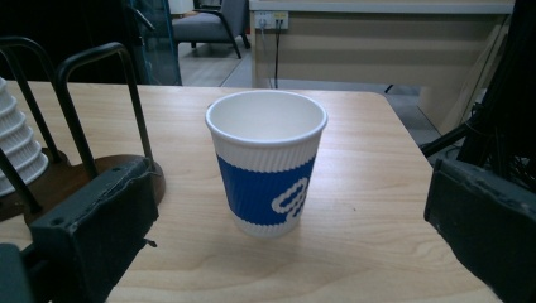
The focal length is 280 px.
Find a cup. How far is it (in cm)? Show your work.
Position in the image: (264, 123)
Edge pixels: (266, 91), (266, 236)
Size in the image = 236 - 91 = 145 px
Actual size: about 11.0 cm
Distance = focal length * actual size / size in the image = 280 * 11.0 / 145 = 21.2 cm
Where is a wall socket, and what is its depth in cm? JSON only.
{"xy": [267, 17], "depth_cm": 137.0}
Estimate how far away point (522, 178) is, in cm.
110.1
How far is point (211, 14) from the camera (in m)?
3.129
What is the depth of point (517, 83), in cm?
102.3
